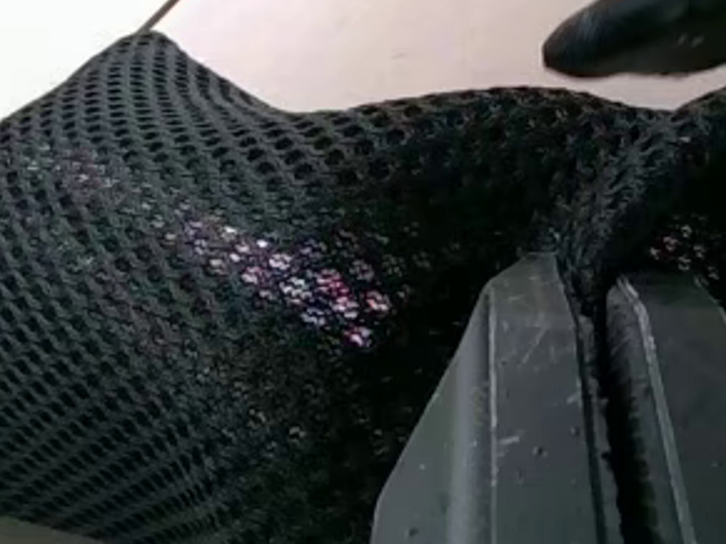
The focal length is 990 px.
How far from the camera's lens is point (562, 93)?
116 mm

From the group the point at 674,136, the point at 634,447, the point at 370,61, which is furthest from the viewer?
the point at 370,61

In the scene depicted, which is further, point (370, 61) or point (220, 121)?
point (370, 61)

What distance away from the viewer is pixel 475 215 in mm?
108

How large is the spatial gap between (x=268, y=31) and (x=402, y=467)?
185mm

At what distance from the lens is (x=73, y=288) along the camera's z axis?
0.132m

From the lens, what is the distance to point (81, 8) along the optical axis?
24.0 cm

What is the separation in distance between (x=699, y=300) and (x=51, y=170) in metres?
0.097

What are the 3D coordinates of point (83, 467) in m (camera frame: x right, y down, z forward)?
(-0.038, 0.027, 0.143)

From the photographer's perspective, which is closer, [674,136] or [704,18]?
[674,136]

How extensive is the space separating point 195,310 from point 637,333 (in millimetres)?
60

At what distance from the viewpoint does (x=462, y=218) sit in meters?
0.108

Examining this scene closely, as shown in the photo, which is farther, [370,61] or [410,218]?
[370,61]

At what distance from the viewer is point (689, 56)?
0.582 ft

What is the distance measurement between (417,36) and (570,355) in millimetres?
178

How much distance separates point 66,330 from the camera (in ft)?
0.437

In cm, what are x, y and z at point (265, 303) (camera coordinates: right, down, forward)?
(-1.1, 0.3, 11.3)

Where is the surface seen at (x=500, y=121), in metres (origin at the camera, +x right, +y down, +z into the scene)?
(0.016, -0.018, 0.113)

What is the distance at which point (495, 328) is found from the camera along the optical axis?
0.258 feet

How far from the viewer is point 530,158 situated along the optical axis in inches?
4.31

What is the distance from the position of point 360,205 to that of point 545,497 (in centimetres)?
5.6

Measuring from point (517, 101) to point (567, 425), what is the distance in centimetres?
5.9

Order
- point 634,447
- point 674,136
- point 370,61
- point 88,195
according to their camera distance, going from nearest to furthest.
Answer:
point 634,447
point 674,136
point 88,195
point 370,61
